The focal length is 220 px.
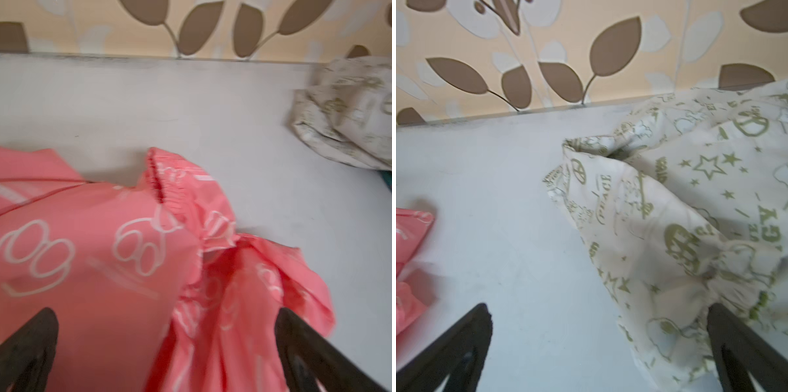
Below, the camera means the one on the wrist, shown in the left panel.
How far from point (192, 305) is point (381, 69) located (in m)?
0.478

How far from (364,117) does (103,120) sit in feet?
1.266

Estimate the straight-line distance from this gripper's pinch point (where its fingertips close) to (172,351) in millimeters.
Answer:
91

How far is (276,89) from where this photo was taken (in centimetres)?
46.1

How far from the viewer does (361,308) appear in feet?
0.942

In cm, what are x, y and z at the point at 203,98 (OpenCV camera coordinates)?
(1.1, -15.8, 38.8)

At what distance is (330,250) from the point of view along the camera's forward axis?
314mm

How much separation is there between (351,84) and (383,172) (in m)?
0.148

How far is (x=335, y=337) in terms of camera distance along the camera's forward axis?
26.2 centimetres

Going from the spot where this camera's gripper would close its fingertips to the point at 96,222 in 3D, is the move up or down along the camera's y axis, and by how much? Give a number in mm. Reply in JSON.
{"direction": "up", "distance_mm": 32}

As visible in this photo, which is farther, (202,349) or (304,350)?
(202,349)

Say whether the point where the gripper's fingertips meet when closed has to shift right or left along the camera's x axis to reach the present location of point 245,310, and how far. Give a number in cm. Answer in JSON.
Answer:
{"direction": "right", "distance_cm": 5.2}

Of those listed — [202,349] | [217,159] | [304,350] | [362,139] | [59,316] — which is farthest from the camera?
[362,139]

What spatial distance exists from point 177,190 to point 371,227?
31.0 cm

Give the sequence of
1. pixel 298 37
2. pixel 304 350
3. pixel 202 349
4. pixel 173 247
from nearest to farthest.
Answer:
1. pixel 304 350
2. pixel 173 247
3. pixel 202 349
4. pixel 298 37

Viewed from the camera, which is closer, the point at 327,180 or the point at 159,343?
the point at 159,343

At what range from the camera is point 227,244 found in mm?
215

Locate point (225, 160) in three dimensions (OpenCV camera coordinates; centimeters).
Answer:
(4.1, -4.8, 33.5)

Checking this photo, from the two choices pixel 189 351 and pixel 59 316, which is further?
pixel 189 351

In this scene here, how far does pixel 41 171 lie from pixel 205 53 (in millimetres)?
414

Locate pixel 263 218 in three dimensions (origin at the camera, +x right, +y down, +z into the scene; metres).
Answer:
(0.087, 0.028, 0.307)

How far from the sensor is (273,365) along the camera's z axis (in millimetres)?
159

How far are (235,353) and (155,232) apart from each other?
4.18 inches

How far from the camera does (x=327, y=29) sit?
1.665ft

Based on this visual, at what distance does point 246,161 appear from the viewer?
34.7 cm

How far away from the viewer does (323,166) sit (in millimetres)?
389

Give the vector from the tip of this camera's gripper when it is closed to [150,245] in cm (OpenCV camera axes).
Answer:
(-2.2, -1.4, 7.3)
